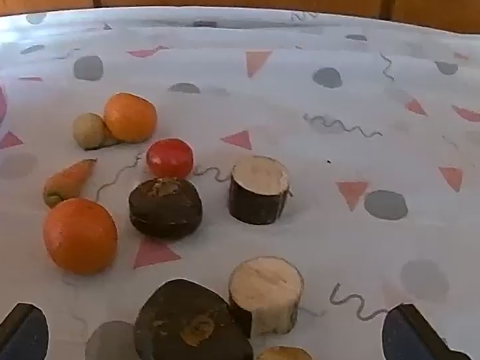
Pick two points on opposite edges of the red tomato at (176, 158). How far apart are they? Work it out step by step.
Real size ≈ 3.1 cm
Endpoints: (145, 156), (193, 160)
Apparent size = √((193 - 145)² + (160 - 156)²) = 48 px
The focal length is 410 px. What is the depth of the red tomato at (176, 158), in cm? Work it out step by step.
Depth = focal length · real size / apparent size = 410 · 3.1 / 48 = 26.5 cm
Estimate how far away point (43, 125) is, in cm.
31.4
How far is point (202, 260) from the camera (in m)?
0.215
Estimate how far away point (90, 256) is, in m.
0.192
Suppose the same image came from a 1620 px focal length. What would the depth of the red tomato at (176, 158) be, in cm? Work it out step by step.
Depth = focal length · real size / apparent size = 1620 · 3.1 / 48 = 104.6 cm
